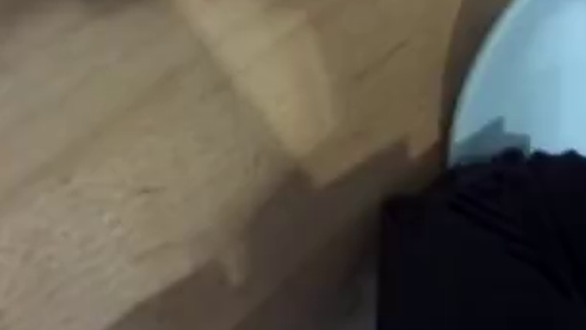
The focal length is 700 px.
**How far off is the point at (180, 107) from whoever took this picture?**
4.6 in

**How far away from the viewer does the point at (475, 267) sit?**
5.6 in

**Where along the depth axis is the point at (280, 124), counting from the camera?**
5.4 in

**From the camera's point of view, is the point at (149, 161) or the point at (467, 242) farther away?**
The point at (467, 242)

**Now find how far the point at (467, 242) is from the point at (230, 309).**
2.0 in

